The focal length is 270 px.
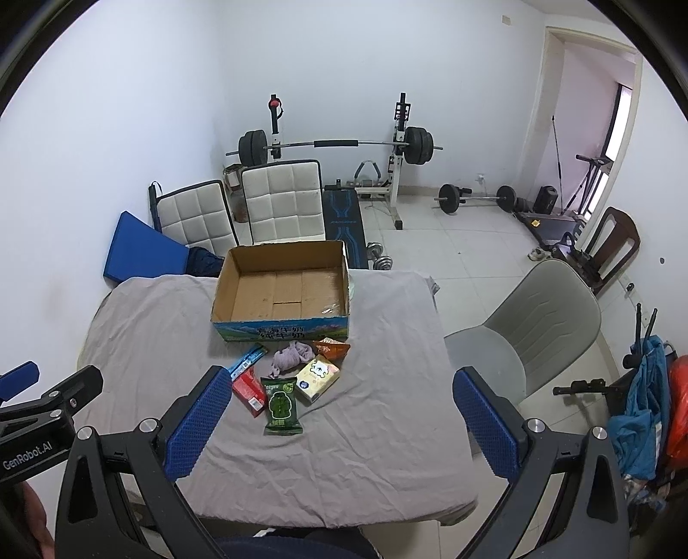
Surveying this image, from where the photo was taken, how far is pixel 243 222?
2.15 m

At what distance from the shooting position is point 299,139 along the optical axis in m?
1.93

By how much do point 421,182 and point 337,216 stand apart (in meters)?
1.03

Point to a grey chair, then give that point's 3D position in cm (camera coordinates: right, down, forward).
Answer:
(529, 327), at (72.0, 13.5, 85.3)

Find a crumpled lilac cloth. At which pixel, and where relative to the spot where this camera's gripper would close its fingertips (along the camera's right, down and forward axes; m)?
(290, 357), offset (-0.122, 0.111, 0.463)

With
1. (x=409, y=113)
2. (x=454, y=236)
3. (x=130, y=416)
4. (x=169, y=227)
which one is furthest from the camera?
(x=454, y=236)

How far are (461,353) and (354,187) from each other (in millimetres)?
1777

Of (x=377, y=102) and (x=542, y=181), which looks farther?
(x=542, y=181)

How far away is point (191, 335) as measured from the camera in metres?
0.62

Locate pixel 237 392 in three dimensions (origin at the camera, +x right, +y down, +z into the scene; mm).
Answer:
(-235, 220, 532)

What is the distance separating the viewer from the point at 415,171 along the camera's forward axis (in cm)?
224.1

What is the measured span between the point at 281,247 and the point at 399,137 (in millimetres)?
1605

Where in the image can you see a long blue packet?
[247, 361]

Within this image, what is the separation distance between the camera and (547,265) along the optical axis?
76.6 cm

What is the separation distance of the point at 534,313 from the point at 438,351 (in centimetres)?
54.2

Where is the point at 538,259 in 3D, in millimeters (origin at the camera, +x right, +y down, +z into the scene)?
(1695, -286, 1880)

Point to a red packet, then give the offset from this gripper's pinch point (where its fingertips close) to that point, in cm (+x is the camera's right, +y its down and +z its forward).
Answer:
(250, 389), offset (-20.8, 17.7, 40.9)

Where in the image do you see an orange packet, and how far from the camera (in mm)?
(333,347), 596 mm

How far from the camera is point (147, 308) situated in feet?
2.19

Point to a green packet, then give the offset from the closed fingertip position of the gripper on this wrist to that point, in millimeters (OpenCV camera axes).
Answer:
[281,404], offset (-130, 192, 375)

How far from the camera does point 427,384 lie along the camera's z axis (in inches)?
21.81

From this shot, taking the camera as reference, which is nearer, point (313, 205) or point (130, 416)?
point (130, 416)

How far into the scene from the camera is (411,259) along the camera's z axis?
6.064 ft
